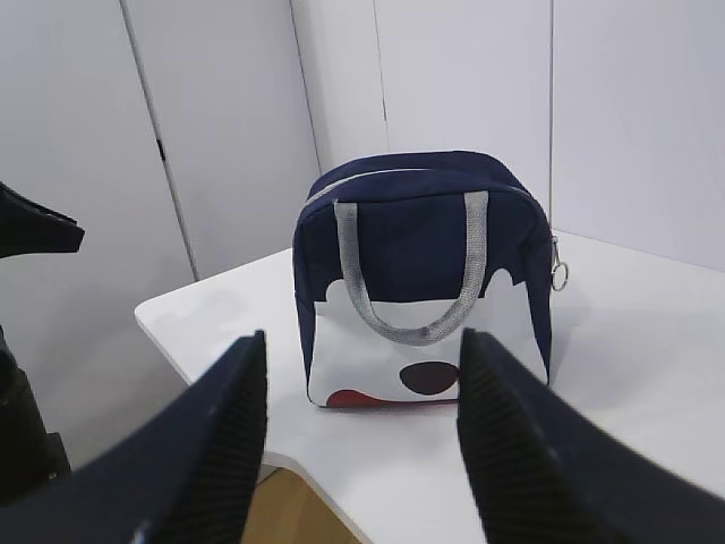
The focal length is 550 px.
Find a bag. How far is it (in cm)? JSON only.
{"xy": [421, 246], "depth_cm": 46.7}
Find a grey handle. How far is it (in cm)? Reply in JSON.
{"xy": [451, 320], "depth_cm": 44.6}
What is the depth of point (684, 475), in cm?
42.5
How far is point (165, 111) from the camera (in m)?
1.137
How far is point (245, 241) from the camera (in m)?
1.340
